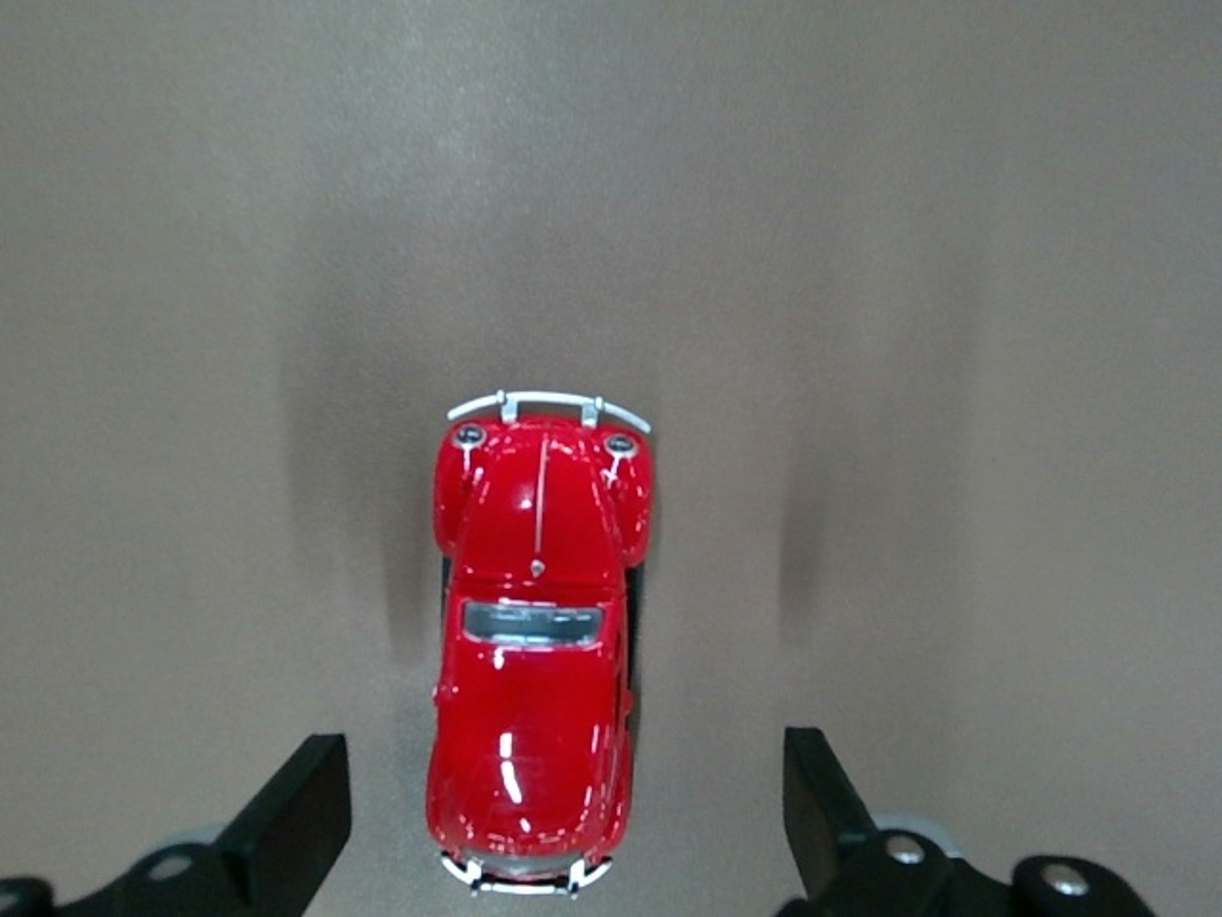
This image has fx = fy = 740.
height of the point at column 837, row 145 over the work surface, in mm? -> Measured up from the work surface, the point at column 837, row 145 is at 0 millimeters.
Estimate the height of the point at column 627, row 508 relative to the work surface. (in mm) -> The point at column 627, row 508 is 24 millimeters above the work surface.
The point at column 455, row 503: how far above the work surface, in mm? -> Relative to the work surface, the height of the point at column 455, row 503 is 24 millimeters.
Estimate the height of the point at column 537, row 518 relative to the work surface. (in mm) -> The point at column 537, row 518 is 31 millimeters above the work surface.
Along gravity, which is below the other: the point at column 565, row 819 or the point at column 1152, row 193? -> Of the point at column 565, row 819 and the point at column 1152, row 193, the point at column 1152, row 193 is lower.
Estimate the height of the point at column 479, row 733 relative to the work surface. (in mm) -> The point at column 479, row 733 is 35 millimeters above the work surface.
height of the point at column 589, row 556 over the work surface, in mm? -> The point at column 589, row 556 is 31 millimeters above the work surface.
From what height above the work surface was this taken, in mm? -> The lens's height over the work surface is 168 millimeters.
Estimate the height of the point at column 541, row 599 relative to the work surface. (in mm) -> Relative to the work surface, the height of the point at column 541, row 599 is 32 millimeters.
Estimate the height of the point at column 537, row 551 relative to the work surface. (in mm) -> Relative to the work surface, the height of the point at column 537, row 551 is 31 millimeters.
